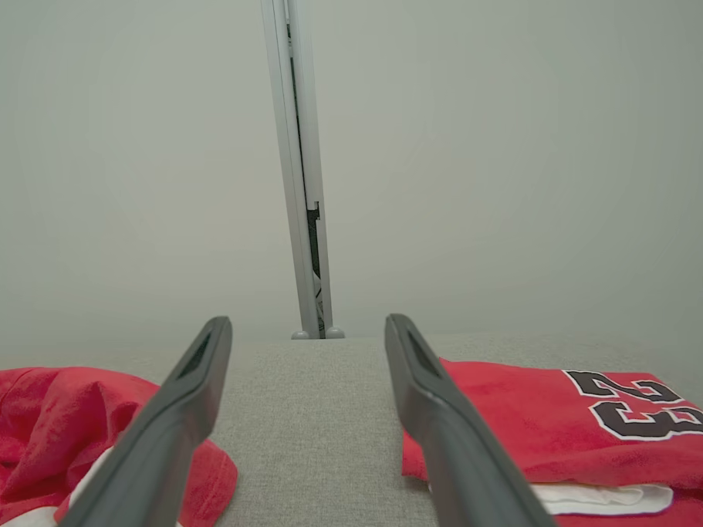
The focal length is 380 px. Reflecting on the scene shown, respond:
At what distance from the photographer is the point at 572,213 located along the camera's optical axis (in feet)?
2.383

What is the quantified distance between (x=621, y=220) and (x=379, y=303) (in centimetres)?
44.9

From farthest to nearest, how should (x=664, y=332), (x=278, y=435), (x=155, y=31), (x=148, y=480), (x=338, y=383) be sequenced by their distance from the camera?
(x=664, y=332), (x=155, y=31), (x=338, y=383), (x=278, y=435), (x=148, y=480)

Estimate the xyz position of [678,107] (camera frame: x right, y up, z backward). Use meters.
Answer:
(0.524, 0.250, -0.678)

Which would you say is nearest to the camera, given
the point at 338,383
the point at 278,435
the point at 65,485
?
the point at 65,485

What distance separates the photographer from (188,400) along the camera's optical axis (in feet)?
0.237

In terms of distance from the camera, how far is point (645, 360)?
0.430m

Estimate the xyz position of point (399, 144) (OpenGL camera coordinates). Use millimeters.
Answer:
(79, 203, -688)

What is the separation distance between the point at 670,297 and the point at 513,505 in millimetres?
924

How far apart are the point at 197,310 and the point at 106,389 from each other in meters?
0.595

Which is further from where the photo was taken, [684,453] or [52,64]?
[52,64]

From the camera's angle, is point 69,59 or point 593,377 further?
point 69,59

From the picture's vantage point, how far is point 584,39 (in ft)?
2.124

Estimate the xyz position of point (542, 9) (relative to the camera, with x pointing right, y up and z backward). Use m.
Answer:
(0.287, 0.384, -0.634)

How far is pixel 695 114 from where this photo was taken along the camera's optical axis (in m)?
0.680

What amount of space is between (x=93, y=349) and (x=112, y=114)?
49.6 centimetres

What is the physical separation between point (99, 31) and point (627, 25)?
33.04 inches

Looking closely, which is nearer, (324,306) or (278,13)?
(278,13)

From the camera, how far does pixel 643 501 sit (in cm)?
22.6

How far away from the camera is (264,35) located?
2.061 ft

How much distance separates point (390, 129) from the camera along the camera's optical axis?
681mm

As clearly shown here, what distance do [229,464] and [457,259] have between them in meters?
0.593

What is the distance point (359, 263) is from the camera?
750 mm
